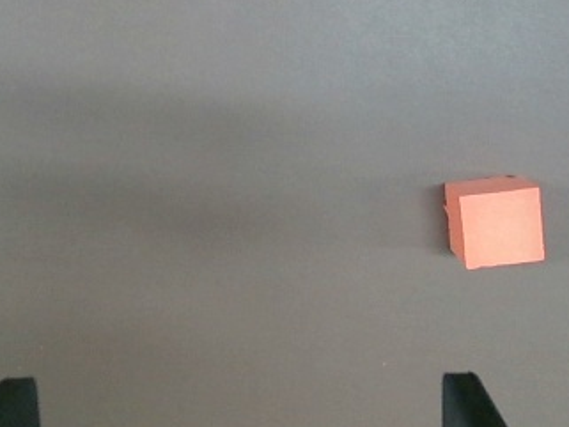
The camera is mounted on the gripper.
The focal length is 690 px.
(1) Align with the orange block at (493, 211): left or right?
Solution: right
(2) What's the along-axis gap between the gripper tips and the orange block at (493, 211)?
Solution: 13.9 inches
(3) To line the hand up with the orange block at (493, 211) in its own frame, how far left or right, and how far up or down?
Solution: 6.7 inches right and 1.6 inches down
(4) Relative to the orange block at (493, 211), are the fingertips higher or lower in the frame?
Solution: lower
